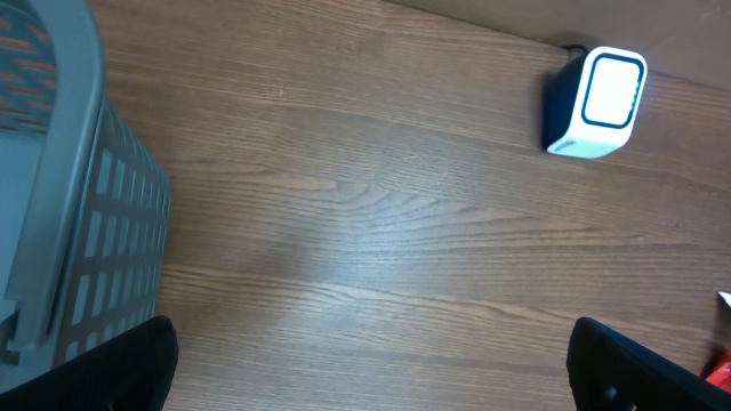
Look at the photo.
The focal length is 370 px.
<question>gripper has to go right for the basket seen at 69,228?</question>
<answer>nope</answer>
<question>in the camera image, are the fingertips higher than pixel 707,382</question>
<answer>yep</answer>
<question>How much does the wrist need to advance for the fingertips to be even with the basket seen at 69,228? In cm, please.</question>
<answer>5.4 centimetres</answer>
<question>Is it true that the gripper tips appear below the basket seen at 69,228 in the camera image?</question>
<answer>yep</answer>
